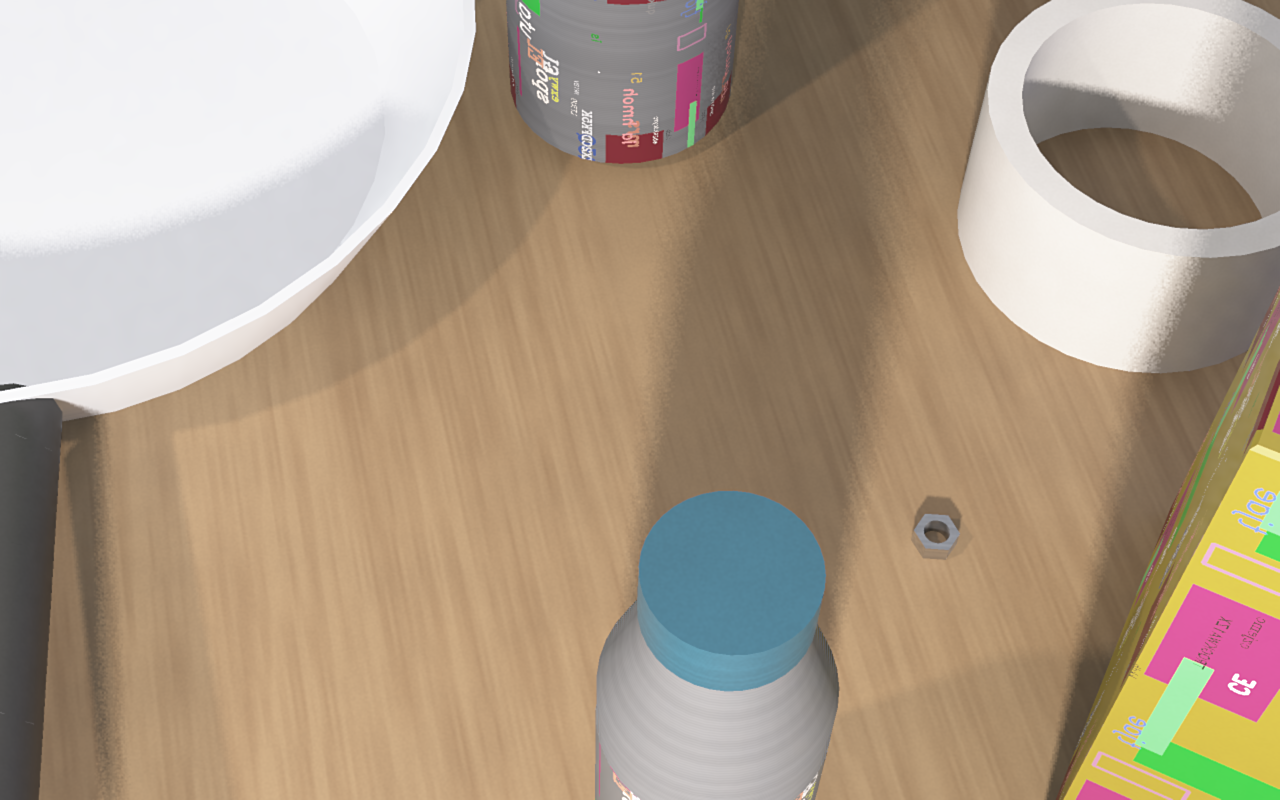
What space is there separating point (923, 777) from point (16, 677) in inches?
7.73

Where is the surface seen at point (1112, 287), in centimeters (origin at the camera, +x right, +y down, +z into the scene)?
(11.6, -2.8, 47.1)

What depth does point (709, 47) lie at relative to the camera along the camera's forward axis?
1.640ft

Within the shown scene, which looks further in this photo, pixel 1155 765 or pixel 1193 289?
pixel 1193 289

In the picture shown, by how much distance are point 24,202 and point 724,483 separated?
20.3 cm

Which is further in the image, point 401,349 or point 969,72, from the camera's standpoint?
point 969,72

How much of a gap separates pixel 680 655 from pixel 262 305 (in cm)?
18.0

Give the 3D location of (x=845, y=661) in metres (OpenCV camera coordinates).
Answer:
(0.048, 0.061, 0.447)

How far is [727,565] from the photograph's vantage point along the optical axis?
12.12 inches

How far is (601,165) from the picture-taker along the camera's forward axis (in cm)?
53.0

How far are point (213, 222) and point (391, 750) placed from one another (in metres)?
0.159

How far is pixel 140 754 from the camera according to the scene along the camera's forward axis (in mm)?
430

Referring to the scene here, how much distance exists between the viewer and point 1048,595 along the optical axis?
458 mm

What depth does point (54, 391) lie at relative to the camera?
0.430 meters

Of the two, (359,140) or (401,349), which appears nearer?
(401,349)

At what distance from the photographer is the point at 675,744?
0.323 metres

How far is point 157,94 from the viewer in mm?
536
